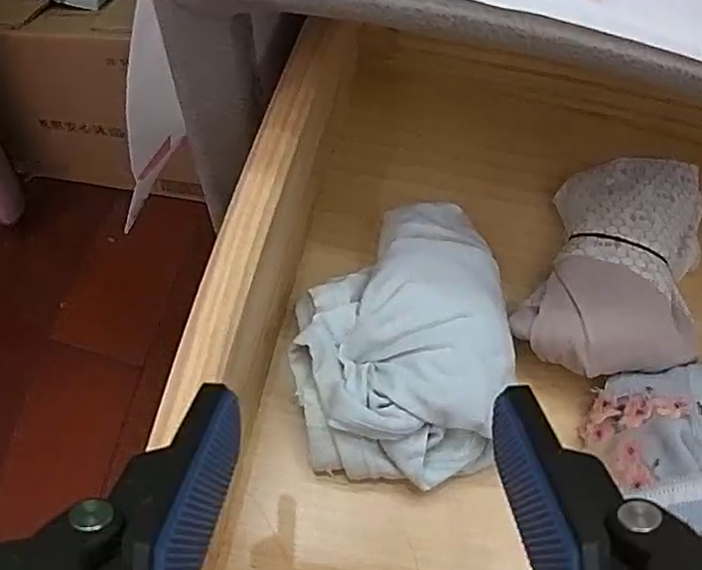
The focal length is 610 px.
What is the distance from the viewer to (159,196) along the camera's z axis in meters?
0.68

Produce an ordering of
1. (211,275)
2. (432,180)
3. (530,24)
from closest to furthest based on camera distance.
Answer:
(530,24)
(211,275)
(432,180)

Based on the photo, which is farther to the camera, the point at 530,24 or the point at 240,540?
the point at 240,540

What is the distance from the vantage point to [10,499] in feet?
1.71

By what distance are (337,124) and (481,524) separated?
200 mm

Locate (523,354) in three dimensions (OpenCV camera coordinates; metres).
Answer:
(0.077, 0.032, 0.265)

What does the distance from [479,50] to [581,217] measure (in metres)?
0.11

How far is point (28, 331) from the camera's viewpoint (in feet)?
1.98

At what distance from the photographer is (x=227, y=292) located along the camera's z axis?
0.620ft

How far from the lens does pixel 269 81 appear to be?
0.24 meters

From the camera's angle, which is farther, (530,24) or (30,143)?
(30,143)

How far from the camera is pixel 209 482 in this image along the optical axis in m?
0.10

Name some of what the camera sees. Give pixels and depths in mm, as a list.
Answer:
- crumpled pale blue garment (408,343): 224 mm
- pulled-out wooden drawer (264,224): 203 mm

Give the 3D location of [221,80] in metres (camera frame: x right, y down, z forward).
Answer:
(-0.048, -0.075, 0.213)

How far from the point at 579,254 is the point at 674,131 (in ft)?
0.47

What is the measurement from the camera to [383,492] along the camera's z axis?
235 millimetres

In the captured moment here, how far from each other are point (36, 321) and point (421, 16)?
592 mm

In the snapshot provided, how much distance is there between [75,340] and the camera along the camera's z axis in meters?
0.60
